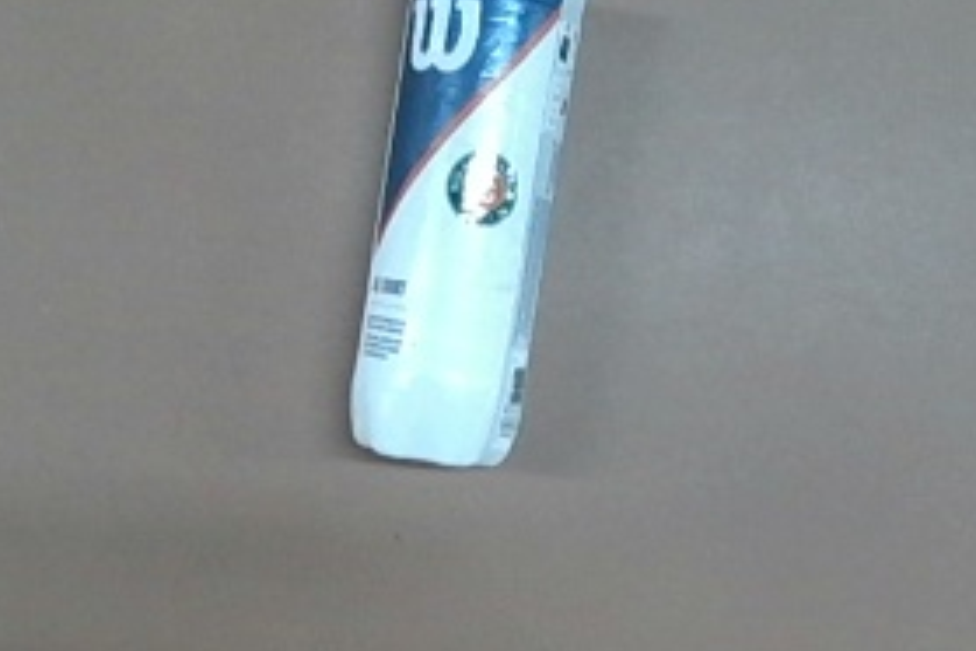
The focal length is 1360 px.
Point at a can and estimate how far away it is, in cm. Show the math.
Location: (494, 19)
Opposite edges: (383, 193), (549, 219)
Size in pixels = √((549 − 383)² + (219 − 193)²) = 168 px
Actual size ≈ 7.0 cm
Depth = focal length × actual size ÷ size in pixels = 1360 × 7.0 ÷ 168 = 56.7 cm
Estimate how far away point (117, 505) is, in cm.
63.6
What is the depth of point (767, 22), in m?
0.61
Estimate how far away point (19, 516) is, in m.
0.64
